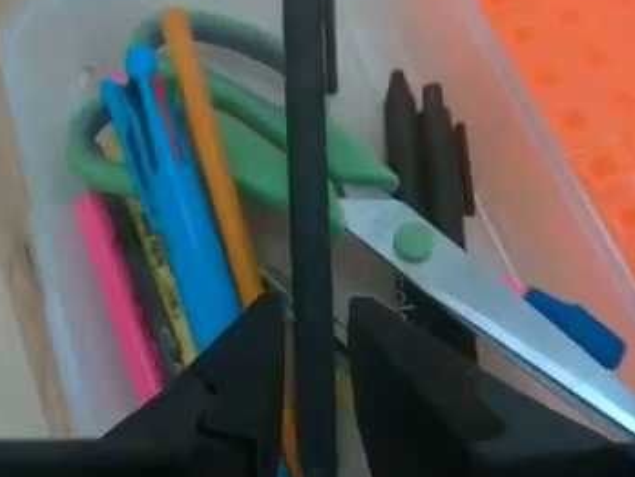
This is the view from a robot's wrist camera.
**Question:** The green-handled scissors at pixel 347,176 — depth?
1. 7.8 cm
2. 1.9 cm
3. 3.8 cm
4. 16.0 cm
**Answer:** 4

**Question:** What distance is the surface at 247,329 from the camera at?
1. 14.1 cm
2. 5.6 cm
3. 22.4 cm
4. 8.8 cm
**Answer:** 4

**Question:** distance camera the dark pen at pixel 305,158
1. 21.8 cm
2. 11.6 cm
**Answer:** 2

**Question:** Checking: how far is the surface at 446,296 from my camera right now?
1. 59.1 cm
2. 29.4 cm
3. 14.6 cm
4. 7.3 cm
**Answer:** 3

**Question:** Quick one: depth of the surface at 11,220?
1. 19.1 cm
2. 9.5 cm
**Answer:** 1

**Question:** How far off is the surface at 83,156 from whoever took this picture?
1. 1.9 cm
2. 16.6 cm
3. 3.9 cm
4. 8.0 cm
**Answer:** 2

